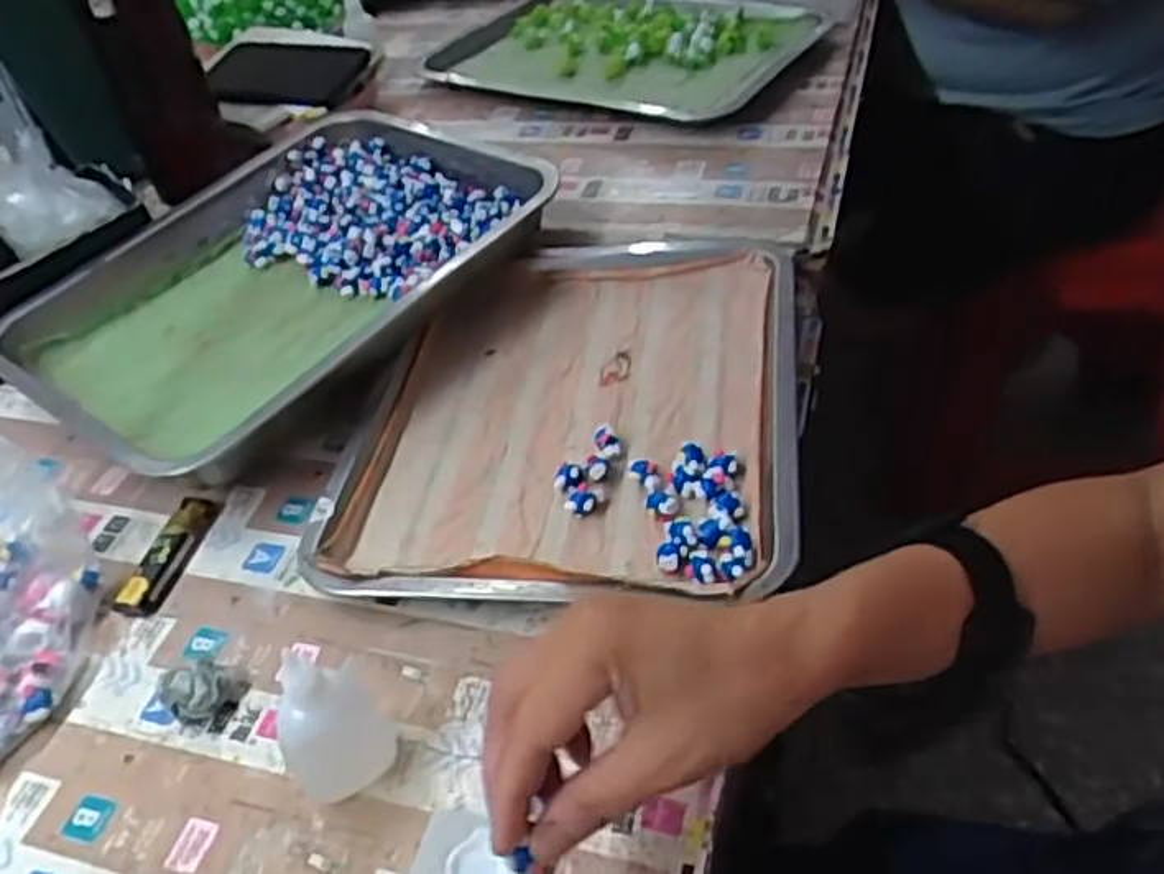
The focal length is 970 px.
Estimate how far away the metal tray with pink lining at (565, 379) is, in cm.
59.0
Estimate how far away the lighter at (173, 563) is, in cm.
54.9
